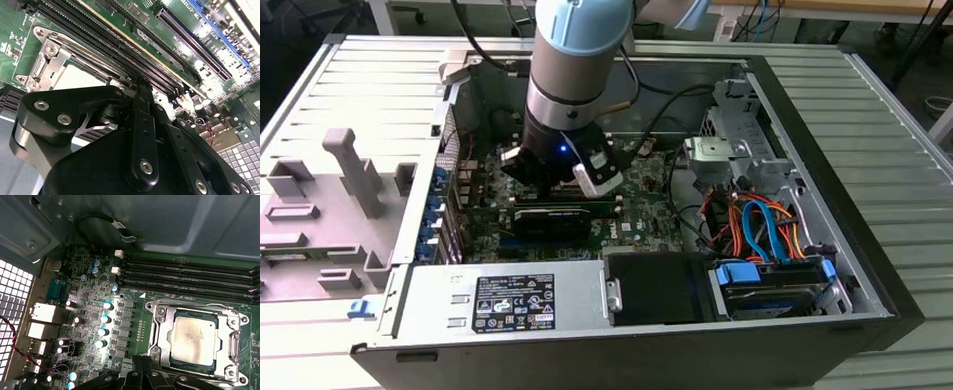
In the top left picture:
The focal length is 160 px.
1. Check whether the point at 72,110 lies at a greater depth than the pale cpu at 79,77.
No.
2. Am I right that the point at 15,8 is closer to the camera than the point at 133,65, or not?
Yes.
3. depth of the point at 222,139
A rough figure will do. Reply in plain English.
That's 0.18 metres.
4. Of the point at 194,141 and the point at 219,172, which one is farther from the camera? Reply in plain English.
Probably the point at 194,141.
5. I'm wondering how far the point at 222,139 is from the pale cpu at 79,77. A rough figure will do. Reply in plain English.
Straight line: 0.17 metres.
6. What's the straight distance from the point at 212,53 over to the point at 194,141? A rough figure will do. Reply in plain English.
Just about 0.08 metres.
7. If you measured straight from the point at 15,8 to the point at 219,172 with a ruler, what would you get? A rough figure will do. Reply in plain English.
Roughly 0.15 metres in a straight line.
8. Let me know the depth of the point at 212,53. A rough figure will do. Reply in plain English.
The point at 212,53 sits about 0.14 metres away.
